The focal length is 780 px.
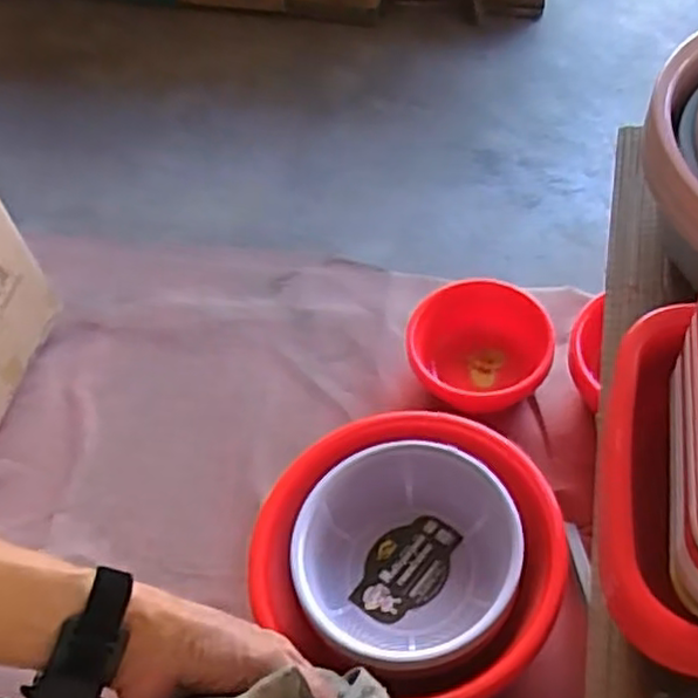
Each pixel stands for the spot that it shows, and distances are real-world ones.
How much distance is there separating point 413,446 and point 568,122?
4.139 ft

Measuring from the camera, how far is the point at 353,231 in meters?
1.966

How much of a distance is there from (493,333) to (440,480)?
42.8 centimetres

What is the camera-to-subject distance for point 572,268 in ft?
6.032

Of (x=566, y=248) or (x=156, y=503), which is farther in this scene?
(x=566, y=248)

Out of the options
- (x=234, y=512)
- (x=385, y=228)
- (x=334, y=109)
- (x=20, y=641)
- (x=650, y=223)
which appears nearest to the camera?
(x=20, y=641)

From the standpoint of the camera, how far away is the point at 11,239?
5.289 feet

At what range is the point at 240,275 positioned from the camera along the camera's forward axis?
186.2 centimetres

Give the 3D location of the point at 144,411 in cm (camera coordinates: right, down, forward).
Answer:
(-40.0, 12.7, 168.0)

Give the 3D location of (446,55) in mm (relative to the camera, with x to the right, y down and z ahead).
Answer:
(308, -896, 2356)

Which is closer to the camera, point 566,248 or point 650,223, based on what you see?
point 650,223

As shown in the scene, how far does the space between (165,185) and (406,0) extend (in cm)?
106.3

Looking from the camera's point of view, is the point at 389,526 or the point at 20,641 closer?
the point at 20,641

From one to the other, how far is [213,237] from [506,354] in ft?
2.728

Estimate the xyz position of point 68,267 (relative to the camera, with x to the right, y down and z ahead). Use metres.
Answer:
(-0.610, -0.183, 1.881)

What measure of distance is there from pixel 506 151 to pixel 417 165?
0.278 meters

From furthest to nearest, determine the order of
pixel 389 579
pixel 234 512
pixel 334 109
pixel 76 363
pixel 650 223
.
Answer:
pixel 334 109, pixel 76 363, pixel 234 512, pixel 389 579, pixel 650 223

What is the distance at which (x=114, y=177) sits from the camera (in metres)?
2.110

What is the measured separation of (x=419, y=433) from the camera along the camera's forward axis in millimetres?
1345

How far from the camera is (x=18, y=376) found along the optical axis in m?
1.634

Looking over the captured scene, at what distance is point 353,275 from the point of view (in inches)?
72.46

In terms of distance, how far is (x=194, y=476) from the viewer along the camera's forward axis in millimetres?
1546

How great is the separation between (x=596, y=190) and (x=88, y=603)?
176.8 cm
